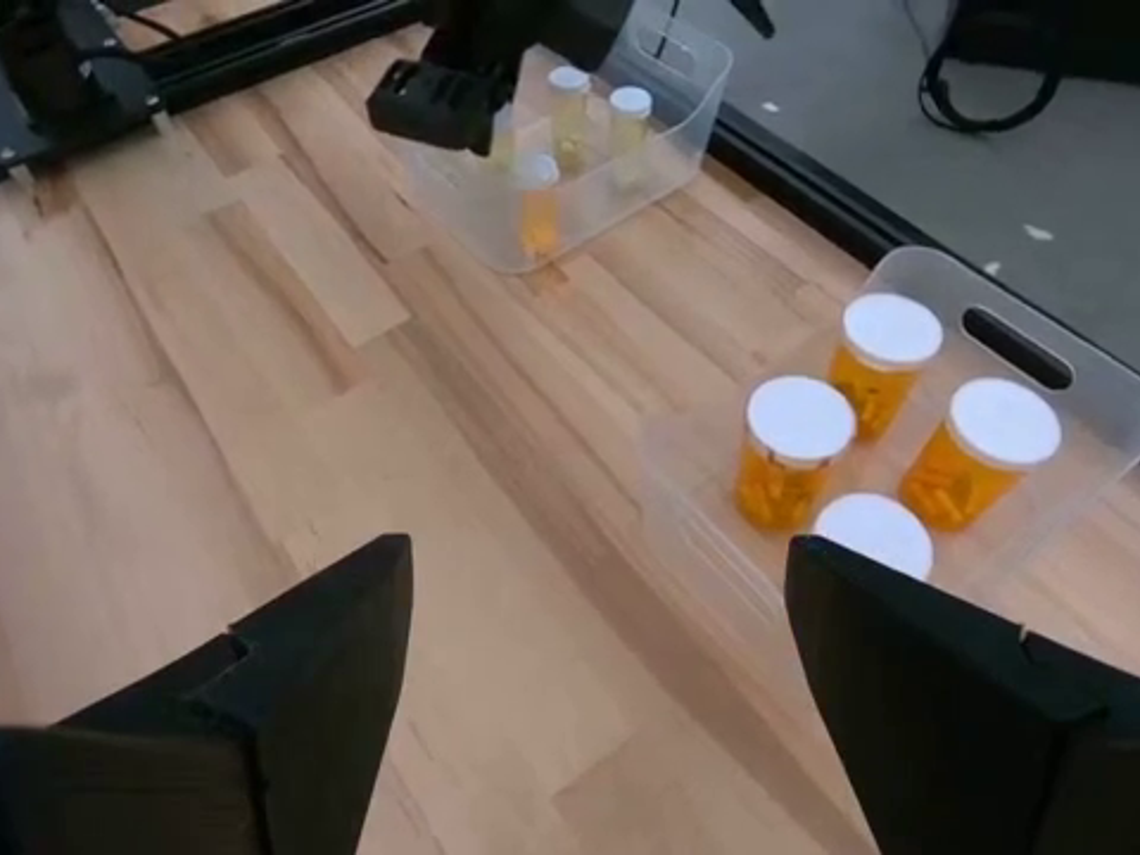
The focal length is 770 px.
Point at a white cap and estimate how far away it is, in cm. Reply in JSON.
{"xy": [865, 523], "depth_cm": 30.5}
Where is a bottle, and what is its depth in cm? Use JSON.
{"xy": [628, 98], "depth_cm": 48.9}
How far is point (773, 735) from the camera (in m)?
0.33
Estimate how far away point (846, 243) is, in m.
0.49
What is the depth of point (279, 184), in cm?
55.7
